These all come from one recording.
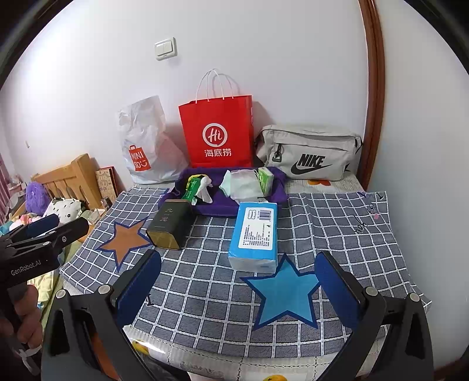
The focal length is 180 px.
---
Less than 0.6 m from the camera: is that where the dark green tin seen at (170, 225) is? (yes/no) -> yes
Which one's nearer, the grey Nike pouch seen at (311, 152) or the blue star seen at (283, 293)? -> the blue star
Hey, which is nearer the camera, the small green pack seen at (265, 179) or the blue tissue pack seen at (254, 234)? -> the blue tissue pack
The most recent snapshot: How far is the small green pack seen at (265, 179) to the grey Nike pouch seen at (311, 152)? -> 0.192 m
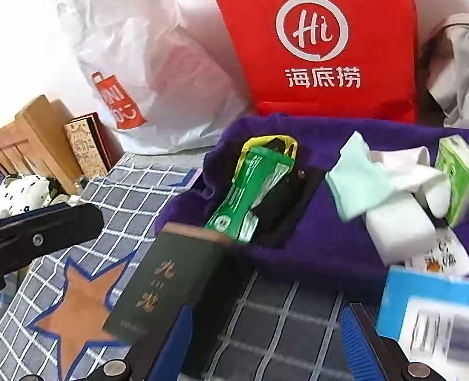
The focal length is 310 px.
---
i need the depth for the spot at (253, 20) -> 0.340 m
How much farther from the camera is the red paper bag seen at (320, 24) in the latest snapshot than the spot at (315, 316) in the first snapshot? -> 0.057 m
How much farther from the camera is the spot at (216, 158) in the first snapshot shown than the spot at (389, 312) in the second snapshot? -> 0.459 m
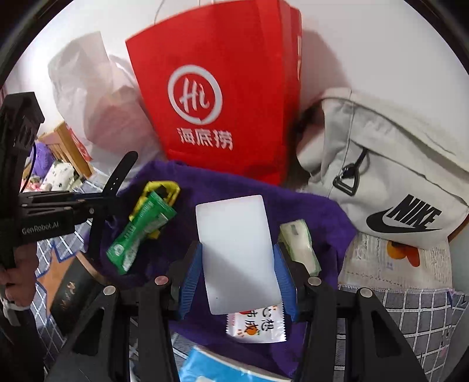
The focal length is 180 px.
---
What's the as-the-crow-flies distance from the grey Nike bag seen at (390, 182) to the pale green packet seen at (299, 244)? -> 0.138 m
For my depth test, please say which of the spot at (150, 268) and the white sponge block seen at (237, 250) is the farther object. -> the spot at (150, 268)
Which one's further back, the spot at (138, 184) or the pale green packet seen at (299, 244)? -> the spot at (138, 184)
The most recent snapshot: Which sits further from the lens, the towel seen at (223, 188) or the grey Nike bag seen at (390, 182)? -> the towel
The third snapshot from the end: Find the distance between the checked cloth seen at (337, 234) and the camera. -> 0.383 m
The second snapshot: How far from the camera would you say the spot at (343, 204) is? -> 0.271 m
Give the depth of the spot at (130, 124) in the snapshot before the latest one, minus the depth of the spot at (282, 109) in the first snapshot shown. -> -0.156 m
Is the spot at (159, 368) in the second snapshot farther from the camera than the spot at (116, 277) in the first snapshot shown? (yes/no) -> no
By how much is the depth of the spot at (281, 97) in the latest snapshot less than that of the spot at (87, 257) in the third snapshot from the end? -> 0.204 m
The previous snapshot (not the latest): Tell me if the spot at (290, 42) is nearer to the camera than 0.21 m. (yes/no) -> no
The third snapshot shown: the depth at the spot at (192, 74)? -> 0.174 m
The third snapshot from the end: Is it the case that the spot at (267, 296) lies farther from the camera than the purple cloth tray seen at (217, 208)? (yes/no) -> no
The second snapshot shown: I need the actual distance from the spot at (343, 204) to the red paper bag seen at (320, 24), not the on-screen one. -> 0.205 m
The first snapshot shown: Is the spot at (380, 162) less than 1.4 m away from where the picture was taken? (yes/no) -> yes
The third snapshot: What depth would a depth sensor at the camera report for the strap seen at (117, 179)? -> 0.161 m
